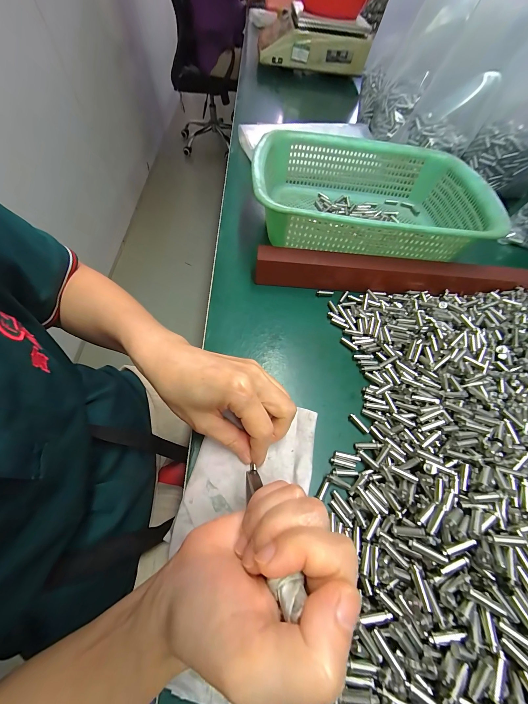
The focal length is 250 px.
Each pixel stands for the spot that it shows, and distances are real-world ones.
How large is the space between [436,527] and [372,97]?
82.3 centimetres

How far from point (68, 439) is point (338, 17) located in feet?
3.719

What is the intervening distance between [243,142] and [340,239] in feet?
1.146

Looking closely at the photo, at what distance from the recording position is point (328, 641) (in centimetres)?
8.3

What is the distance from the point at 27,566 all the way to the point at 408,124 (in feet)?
2.414

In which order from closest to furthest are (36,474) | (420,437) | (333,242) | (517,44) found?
(36,474)
(420,437)
(333,242)
(517,44)

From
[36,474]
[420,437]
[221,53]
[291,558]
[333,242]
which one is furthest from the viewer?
[221,53]

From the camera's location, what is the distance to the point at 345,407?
24.3 centimetres

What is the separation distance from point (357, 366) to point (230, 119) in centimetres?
256.4

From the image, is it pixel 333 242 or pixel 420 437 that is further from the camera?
pixel 333 242

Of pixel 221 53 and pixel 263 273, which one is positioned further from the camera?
pixel 221 53

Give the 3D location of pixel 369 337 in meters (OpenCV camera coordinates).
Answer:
(0.116, -0.016, 0.276)

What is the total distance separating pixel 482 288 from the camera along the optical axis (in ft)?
1.009

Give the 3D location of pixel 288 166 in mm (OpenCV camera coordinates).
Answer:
(38, -296, 400)

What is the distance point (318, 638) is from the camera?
8.3cm

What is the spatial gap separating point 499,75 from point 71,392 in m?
0.679

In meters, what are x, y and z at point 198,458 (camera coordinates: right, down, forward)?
(-0.052, 0.085, 0.201)

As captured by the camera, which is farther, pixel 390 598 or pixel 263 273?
pixel 263 273

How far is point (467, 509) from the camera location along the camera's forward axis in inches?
6.69

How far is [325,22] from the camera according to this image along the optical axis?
0.683m

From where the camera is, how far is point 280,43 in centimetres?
69.7

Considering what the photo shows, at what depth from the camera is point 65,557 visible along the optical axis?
0.786ft

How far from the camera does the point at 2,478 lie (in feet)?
0.481
